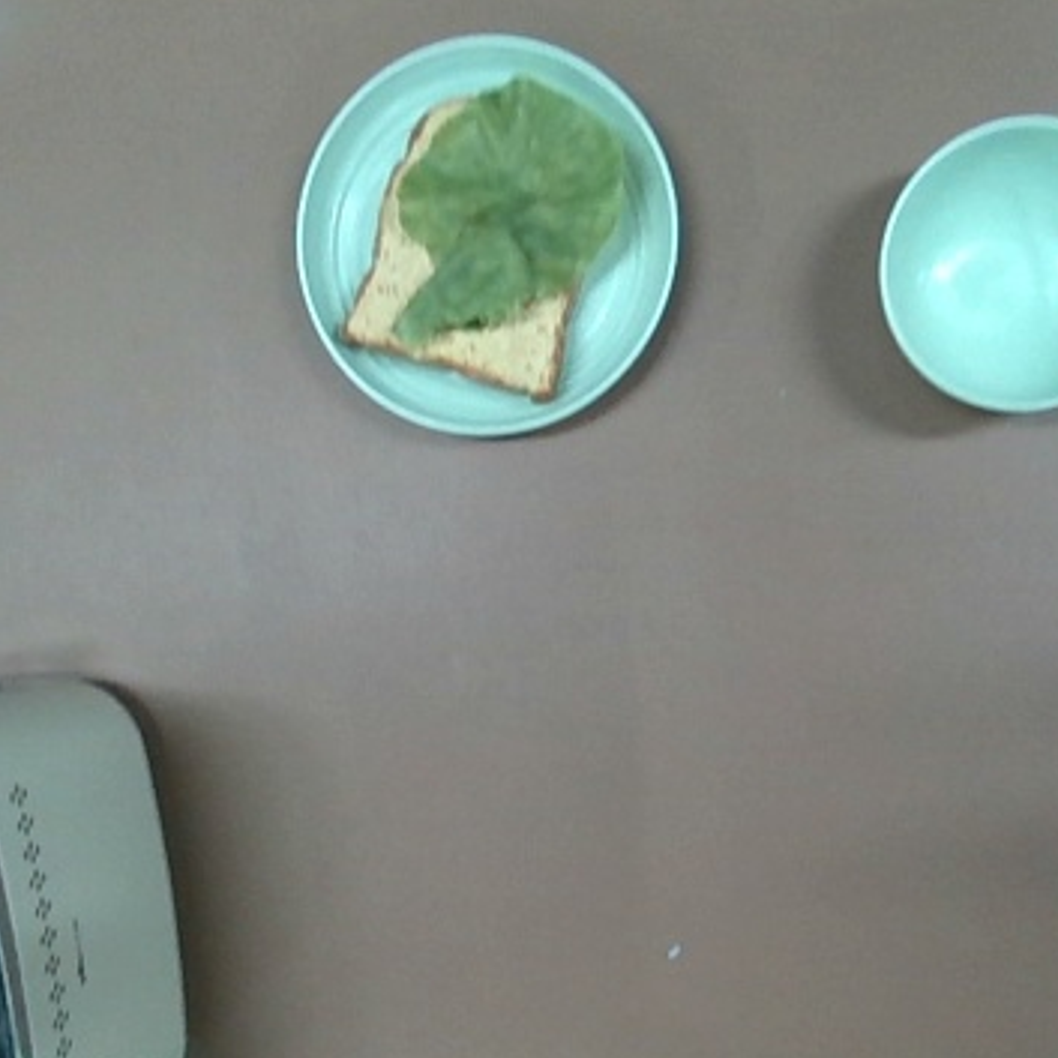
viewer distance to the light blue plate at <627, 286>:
60.2 centimetres
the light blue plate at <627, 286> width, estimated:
19.8 centimetres
